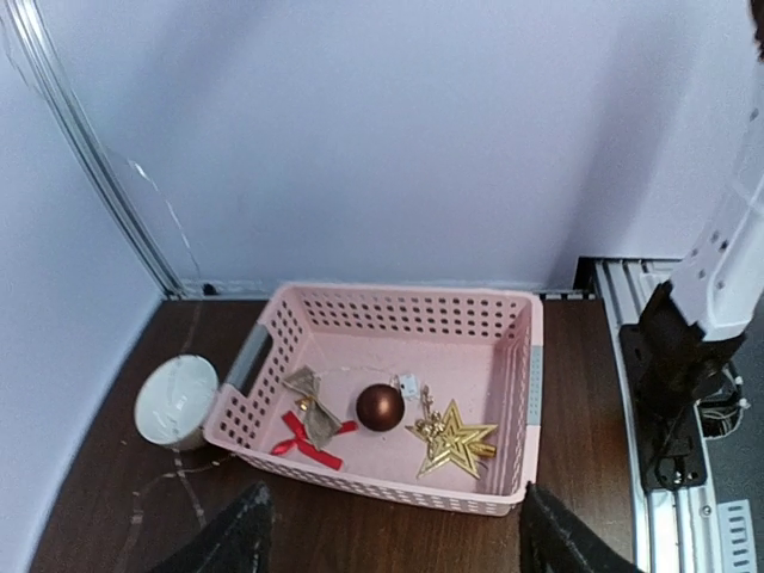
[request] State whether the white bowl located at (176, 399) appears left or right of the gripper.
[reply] left
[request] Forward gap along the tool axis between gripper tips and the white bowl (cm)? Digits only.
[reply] 28.0
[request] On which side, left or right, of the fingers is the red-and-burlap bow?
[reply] left
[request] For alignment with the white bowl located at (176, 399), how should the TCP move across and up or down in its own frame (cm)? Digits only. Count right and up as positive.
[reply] [-27.0, -20.6]
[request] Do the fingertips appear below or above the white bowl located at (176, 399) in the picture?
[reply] below
